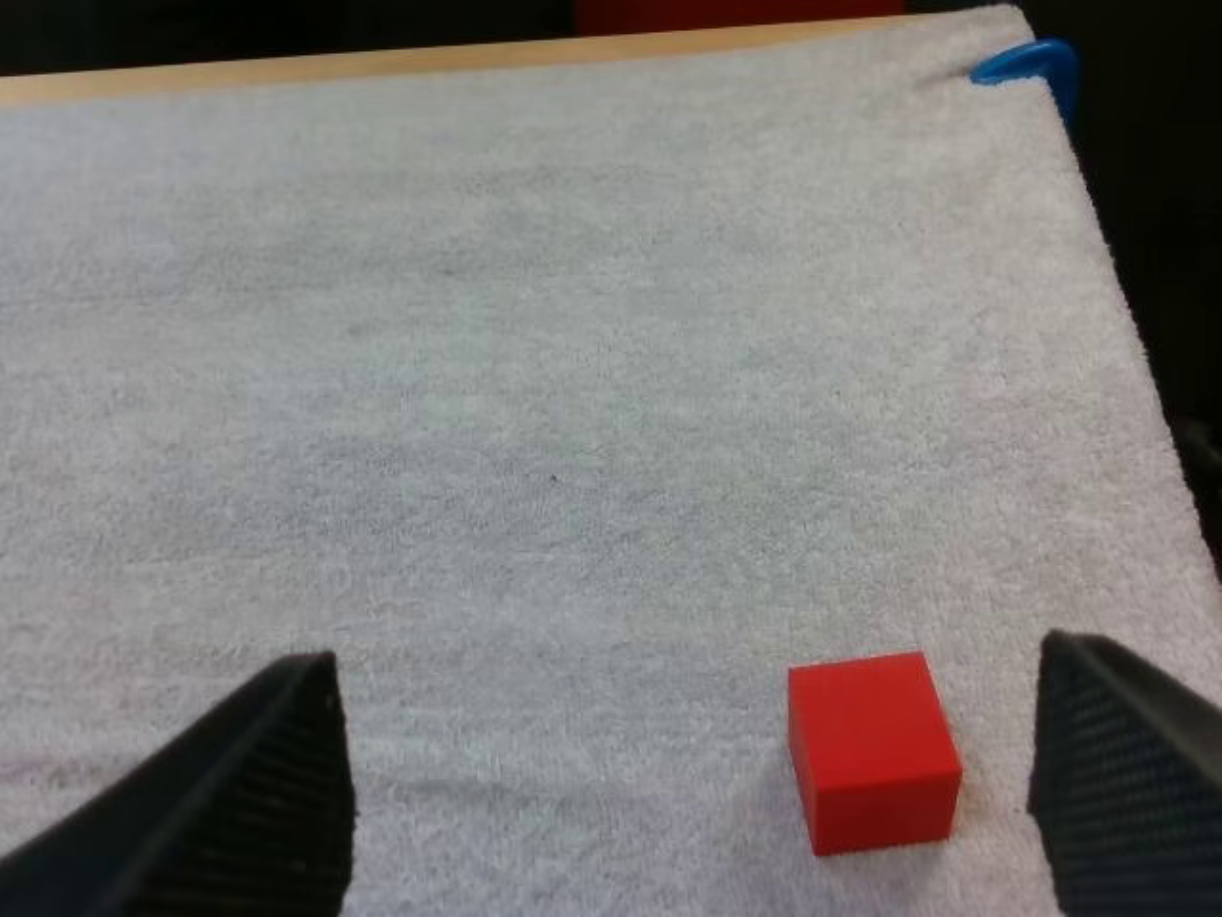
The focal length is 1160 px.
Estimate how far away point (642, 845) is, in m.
0.339
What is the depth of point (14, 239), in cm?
60.3
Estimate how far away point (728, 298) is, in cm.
51.1
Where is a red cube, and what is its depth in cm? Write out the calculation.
Pixel: (871, 746)
Endpoints: (862, 660), (887, 846)
Apparent span = sqrt((887 - 862)^2 + (846 - 660)^2) = 188 px
Actual span ≈ 5.2 cm
Depth = focal length * actual span / apparent span = 1160 * 5.2 / 188 = 32.1 cm
